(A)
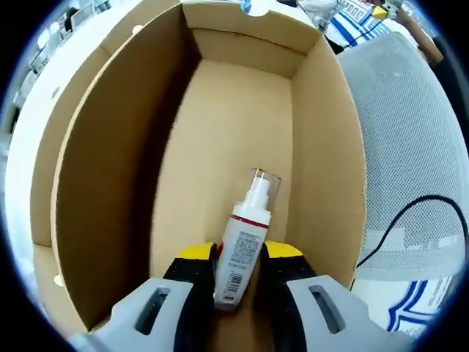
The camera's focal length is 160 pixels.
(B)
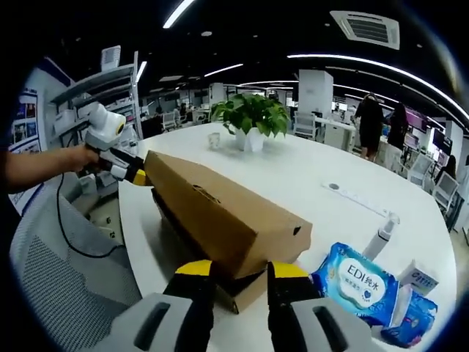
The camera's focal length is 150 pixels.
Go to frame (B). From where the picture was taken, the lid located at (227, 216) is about 105 millimeters away.
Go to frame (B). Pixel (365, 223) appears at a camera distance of 313 millimeters.
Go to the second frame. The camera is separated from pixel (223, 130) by 1323 millimeters.
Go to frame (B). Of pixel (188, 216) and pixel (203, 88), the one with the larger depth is pixel (203, 88).
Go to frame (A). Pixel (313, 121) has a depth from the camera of 122 millimeters.
